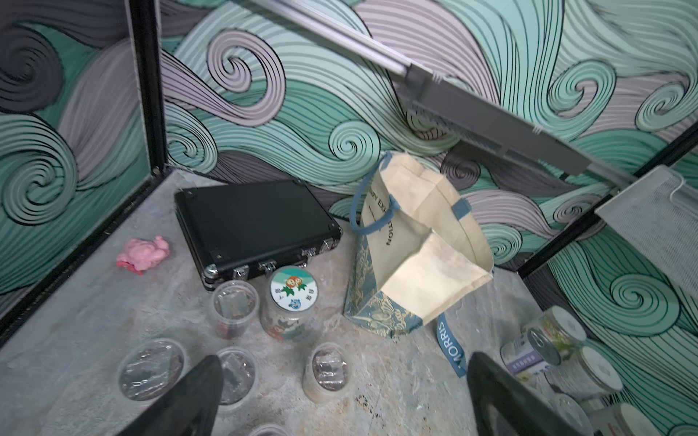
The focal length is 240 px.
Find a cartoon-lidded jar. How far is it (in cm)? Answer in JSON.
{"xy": [289, 298], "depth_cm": 36.5}
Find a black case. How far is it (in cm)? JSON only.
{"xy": [255, 227], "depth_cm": 46.2}
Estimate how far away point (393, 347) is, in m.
0.472
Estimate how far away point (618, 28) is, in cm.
46.8
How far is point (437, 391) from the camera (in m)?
0.448
